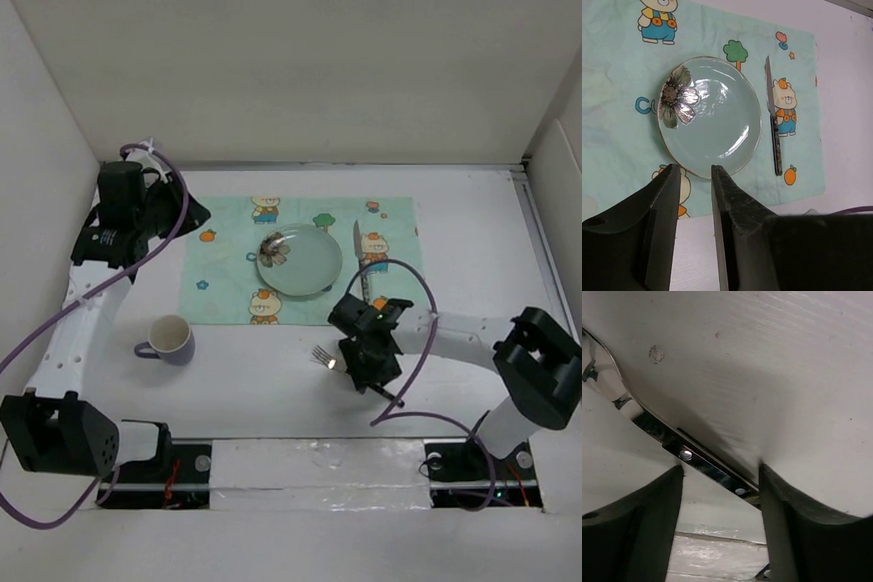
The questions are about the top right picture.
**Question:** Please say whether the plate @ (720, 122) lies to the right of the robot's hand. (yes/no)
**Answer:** Yes.

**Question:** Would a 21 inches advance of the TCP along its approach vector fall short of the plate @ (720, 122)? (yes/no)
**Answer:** No.

